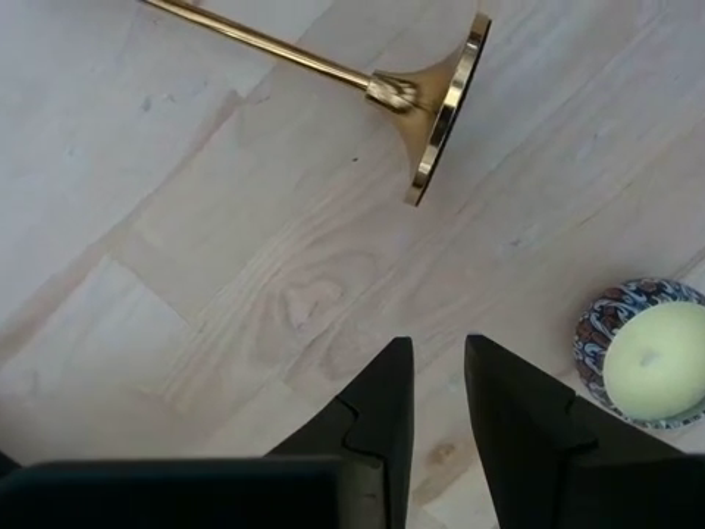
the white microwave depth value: no white microwave in this image
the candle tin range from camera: 187 mm
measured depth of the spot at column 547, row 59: 190 mm
